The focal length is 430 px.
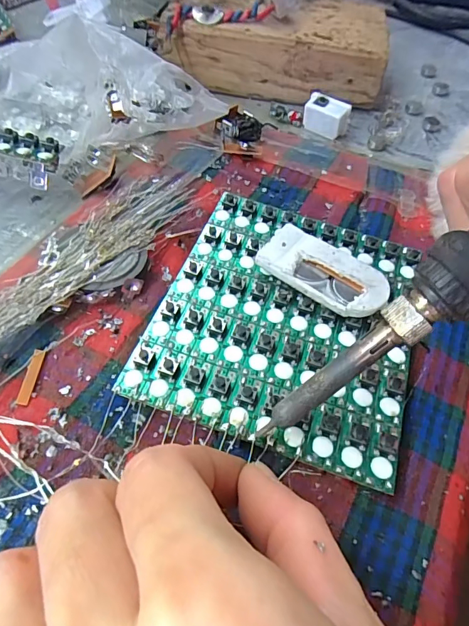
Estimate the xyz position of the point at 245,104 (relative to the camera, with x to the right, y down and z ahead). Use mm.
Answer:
(7, -142, 293)

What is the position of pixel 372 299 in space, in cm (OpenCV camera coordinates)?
(5.1, -0.5, 15.9)

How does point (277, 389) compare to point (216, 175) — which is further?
point (216, 175)

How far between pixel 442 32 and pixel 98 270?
15.24 inches

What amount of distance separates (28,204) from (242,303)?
0.415 ft

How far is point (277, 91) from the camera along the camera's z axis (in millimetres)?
285

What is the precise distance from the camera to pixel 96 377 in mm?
161

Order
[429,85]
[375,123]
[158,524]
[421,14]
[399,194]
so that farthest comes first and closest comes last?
[421,14] > [429,85] > [375,123] > [399,194] > [158,524]

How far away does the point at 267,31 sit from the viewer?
263 mm

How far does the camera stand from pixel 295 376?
0.499ft

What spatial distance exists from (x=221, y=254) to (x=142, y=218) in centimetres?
4.0

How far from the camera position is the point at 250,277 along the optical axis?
0.583 ft

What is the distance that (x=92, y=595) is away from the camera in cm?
7.2

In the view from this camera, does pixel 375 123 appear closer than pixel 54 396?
No

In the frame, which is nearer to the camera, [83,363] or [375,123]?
[83,363]

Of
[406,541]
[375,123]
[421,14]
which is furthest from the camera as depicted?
[421,14]

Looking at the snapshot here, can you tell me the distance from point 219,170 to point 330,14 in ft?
0.50

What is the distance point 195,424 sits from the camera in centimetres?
13.9

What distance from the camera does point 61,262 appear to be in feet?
0.57

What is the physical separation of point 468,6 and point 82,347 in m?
0.46

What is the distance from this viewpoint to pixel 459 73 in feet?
1.14

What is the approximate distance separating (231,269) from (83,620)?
13.1 cm

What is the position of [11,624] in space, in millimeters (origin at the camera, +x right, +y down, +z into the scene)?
(-40, 56, 77)
